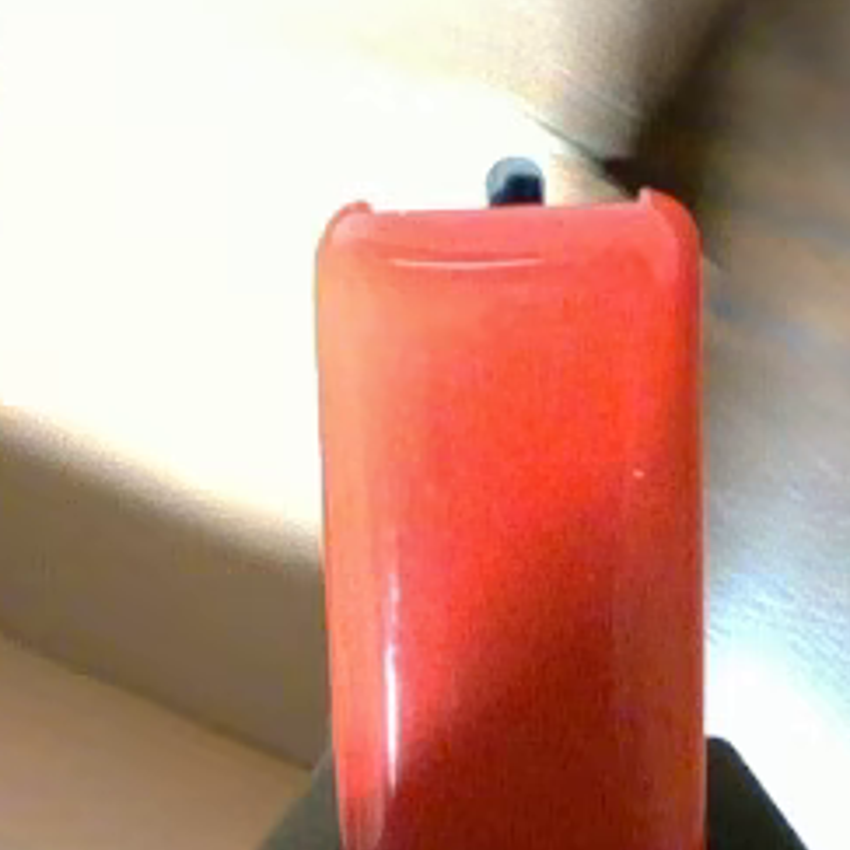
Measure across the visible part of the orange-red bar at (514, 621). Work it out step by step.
Physical span ≈ 2.1 cm
Opposite edges: (330, 624), (700, 619)
Apparent span = √((700 − 330)² + (624 − 619)²) = 370 px
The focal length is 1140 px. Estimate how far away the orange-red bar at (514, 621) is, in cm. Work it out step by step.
Depth = focal length × physical span / apparent span = 1140 × 2.1 / 370 = 6.5 cm
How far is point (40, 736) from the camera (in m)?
0.24
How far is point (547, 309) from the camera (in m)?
0.06
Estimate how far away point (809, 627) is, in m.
0.23
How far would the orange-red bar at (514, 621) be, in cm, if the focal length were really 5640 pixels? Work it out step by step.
Depth = focal length × physical span / apparent span = 5640 × 2.1 / 370 = 32.0 cm
